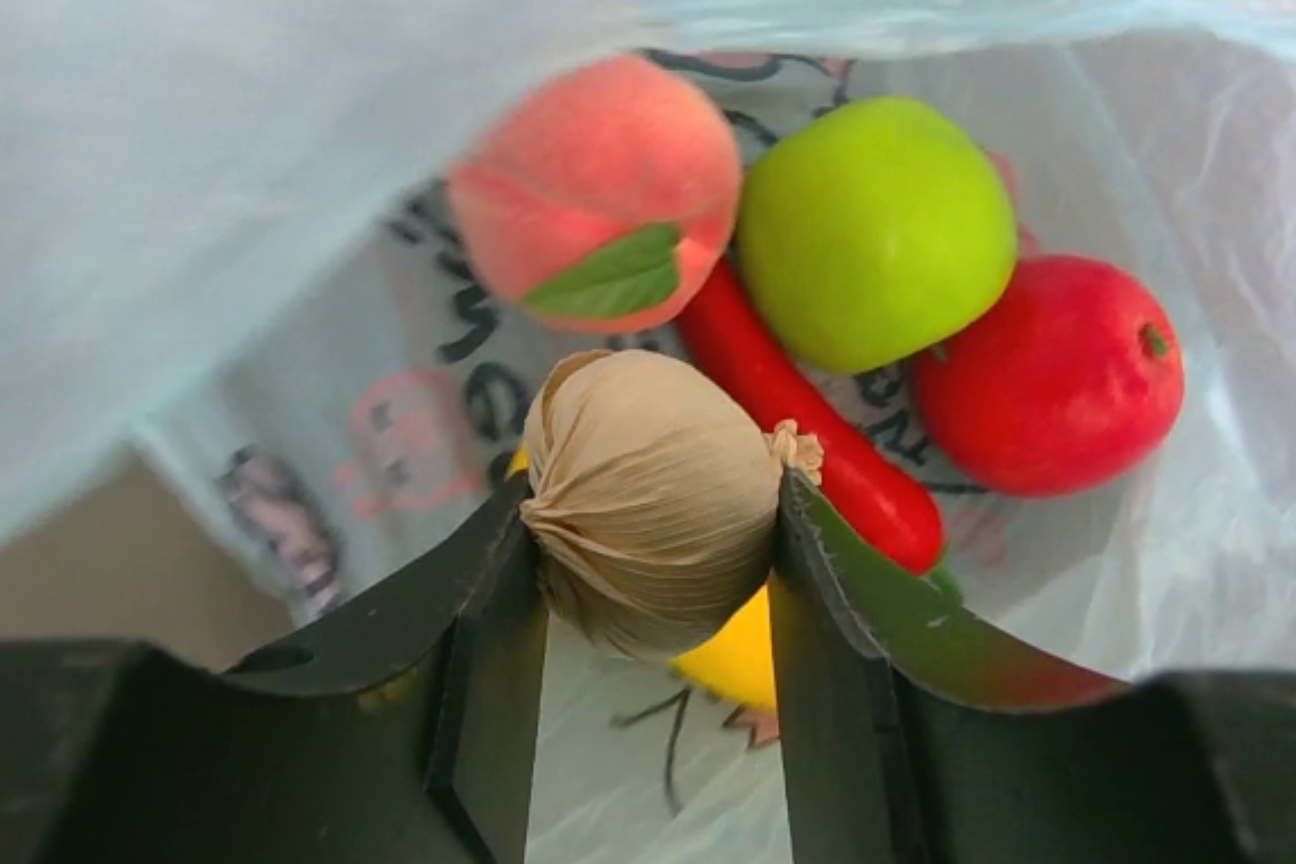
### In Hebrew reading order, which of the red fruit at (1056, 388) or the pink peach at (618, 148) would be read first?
the red fruit

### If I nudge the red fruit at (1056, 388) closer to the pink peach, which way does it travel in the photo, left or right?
left

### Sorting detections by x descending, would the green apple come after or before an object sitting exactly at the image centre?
before

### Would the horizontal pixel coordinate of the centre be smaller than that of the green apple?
yes

